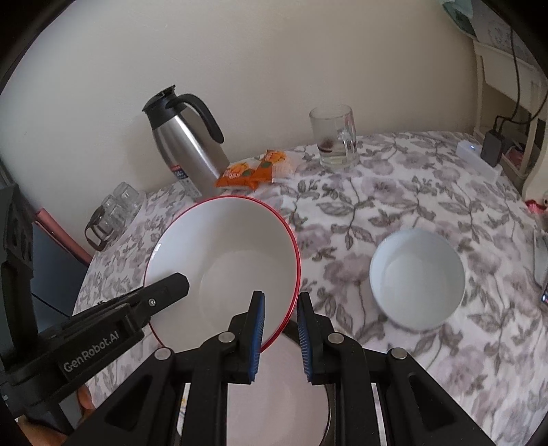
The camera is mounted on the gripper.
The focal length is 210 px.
The distance between the lens and pixel x=373, y=88 is 0.354 meters.
The distance separating pixel x=419, y=274 and pixel x=291, y=124 is roughly 0.436 meters.
Pixel x=419, y=274 sits 0.207 meters from the camera.
Pixel x=430, y=228 lies at roughly 0.249 meters from the camera.
